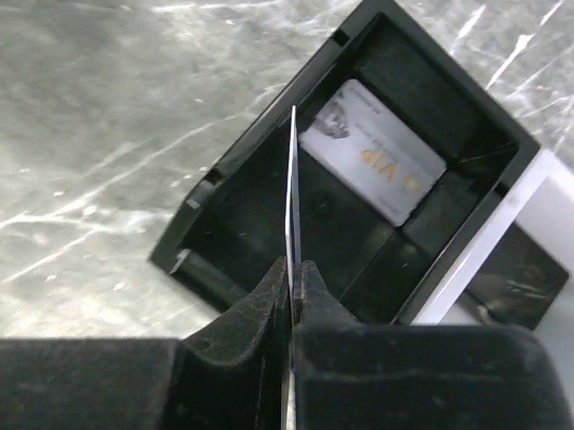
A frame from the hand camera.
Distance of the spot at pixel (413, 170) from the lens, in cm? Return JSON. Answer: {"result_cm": 27.3}
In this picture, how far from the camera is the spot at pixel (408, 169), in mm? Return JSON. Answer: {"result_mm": 273}
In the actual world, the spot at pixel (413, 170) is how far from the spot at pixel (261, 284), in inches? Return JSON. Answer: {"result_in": 7.4}
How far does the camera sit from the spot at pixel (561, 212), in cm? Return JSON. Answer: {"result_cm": 23.0}
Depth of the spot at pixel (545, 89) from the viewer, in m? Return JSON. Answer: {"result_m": 0.298}
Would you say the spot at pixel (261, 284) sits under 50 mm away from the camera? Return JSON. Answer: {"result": false}
